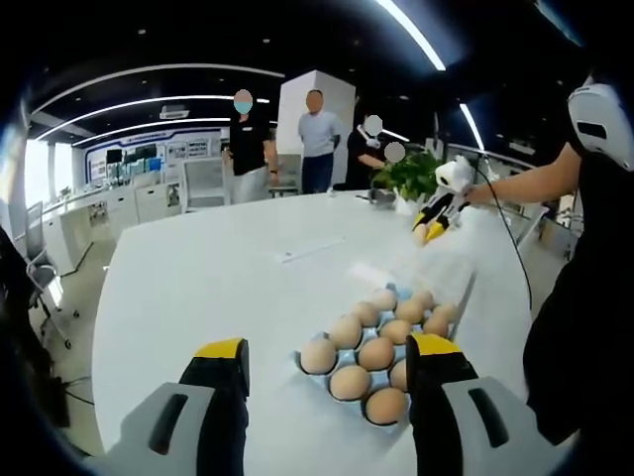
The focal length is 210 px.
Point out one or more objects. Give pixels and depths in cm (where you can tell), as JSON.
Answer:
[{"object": "egg tray", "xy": [392, 292]}, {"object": "green plant", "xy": [411, 178], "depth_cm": 83.3}]

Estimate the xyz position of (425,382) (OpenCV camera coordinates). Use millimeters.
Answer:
(43, 59, 65)

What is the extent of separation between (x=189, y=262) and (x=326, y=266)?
0.34 m

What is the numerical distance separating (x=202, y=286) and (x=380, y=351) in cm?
34.8

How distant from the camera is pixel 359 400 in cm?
16.5

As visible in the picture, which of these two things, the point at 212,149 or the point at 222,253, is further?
the point at 212,149

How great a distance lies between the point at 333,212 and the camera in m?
0.92

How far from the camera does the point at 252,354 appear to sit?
24.3cm

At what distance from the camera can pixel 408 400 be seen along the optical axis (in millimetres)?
155

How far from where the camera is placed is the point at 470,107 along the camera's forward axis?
2.83 m

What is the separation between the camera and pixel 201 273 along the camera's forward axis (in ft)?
1.33

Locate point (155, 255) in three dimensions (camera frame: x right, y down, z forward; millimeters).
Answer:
(-466, 39, 441)

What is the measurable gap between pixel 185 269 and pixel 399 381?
47.0cm

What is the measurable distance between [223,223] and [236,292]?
41.8cm

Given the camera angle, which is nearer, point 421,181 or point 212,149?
point 421,181

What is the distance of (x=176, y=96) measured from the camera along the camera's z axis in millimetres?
2922

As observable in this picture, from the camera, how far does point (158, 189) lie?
1.75 m

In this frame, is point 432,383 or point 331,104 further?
point 331,104
